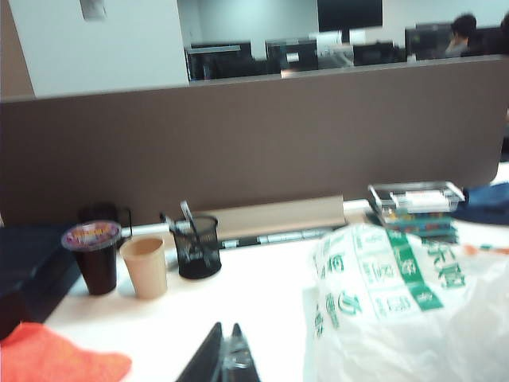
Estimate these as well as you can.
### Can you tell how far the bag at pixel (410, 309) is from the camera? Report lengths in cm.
It's roughly 36.7 cm from the lens.

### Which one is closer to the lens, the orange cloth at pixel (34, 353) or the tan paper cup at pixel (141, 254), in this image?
I'd say the orange cloth.

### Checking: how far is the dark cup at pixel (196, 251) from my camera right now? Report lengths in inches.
It's about 26.3 in away.

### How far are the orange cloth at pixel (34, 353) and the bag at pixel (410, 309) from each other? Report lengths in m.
approx 0.501 m

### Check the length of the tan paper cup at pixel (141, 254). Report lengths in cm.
10.6 cm end to end.

